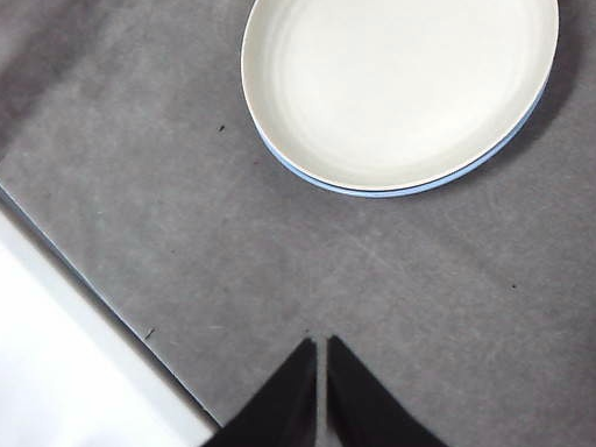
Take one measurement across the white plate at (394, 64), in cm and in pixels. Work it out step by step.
Physical span ≈ 19.7 cm
Edge pixels: (242, 72), (547, 72)
Span in pixels = 547 - 242 = 305 px
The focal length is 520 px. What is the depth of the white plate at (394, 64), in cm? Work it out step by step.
Distance = focal length * physical span / span in pixels = 520 * 19.7 / 305 = 33.6 cm
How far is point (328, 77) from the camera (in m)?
0.369
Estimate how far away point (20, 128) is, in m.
0.451
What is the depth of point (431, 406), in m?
0.299
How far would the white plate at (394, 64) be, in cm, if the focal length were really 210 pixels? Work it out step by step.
Distance = focal length * physical span / span in pixels = 210 * 19.7 / 305 = 13.6 cm
